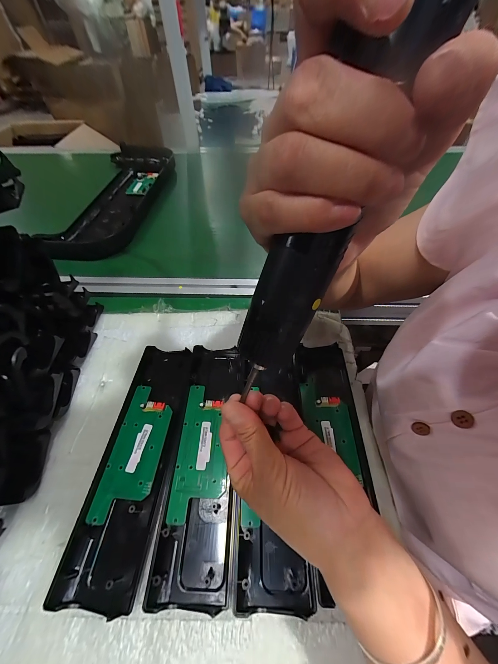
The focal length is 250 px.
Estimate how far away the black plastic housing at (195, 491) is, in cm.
27.3
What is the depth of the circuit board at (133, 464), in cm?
27.2
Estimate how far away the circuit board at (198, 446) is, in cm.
27.2
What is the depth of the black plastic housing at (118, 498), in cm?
26.9
